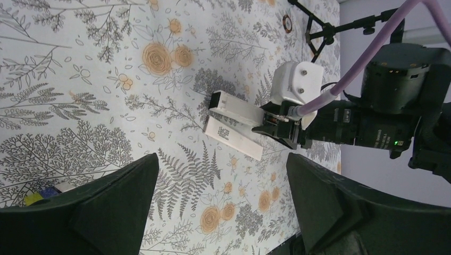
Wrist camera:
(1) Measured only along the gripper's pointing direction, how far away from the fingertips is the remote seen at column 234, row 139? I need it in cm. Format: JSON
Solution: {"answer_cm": 15.3}
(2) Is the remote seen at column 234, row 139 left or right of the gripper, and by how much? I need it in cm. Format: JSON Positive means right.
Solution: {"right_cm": 1.6}
